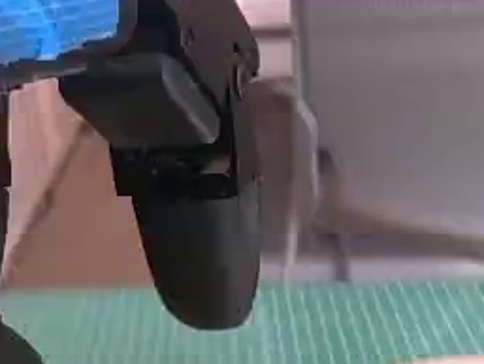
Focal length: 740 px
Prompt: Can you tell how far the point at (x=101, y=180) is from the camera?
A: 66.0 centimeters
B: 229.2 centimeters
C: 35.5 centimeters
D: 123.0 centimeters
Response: B

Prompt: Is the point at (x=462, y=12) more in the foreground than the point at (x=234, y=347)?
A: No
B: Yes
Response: A

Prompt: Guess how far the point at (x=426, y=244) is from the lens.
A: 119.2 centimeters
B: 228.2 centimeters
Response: A

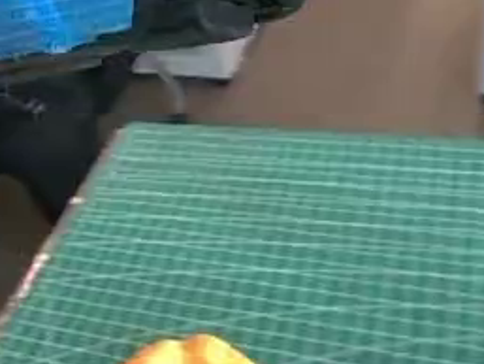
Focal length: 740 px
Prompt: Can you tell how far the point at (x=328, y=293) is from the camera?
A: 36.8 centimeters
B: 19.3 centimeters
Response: A

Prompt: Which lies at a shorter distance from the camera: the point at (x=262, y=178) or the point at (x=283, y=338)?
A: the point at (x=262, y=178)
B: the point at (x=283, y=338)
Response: B

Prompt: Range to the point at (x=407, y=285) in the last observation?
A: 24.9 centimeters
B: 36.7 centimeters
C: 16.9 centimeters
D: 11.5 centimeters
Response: B

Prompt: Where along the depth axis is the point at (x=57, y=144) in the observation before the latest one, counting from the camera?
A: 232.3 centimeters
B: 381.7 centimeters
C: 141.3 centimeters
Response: A

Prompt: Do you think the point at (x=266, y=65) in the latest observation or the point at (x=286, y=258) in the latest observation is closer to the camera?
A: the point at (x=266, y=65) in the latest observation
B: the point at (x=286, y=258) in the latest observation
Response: B

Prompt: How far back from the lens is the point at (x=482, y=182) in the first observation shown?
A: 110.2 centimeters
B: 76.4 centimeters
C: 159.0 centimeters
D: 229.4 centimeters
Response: A

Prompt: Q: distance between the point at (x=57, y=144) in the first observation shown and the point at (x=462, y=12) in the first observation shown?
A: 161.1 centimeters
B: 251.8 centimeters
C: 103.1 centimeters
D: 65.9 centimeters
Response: A

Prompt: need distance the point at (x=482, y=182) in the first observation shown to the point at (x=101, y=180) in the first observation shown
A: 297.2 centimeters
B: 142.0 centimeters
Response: B

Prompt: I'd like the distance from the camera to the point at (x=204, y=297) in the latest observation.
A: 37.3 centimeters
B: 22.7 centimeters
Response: A

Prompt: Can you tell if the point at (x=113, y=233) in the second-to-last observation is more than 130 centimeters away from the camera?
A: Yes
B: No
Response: A

